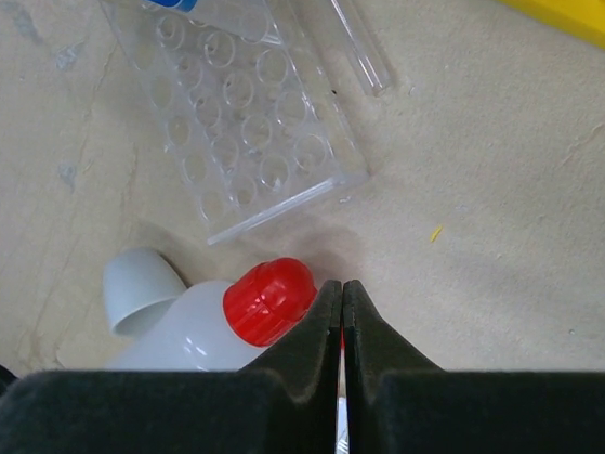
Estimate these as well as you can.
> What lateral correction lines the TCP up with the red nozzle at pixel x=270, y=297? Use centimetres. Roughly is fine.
left: 3 cm
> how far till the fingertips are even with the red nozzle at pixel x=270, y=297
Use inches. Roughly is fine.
1 in
